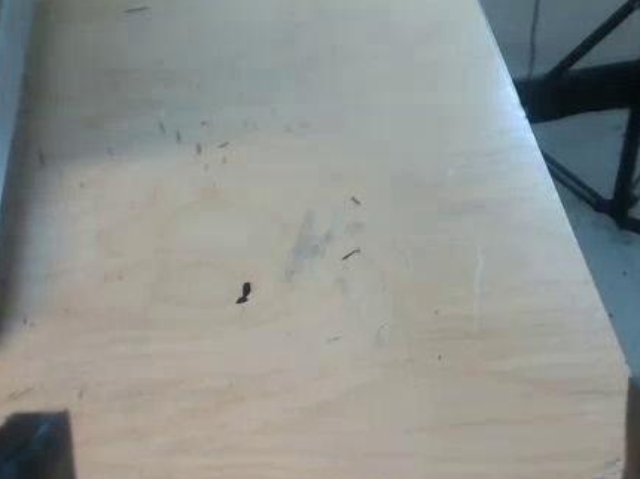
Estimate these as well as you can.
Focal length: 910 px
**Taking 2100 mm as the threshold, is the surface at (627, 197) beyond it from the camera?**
no

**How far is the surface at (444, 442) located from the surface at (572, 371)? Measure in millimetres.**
Just about 66 mm.

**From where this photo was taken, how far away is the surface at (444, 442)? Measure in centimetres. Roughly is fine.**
Somewhere near 37 cm.

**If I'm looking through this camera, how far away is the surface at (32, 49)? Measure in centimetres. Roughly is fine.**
Somewhere near 59 cm.

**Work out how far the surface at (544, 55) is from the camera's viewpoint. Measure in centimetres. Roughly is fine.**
Roughly 148 cm.

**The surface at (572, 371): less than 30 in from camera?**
yes

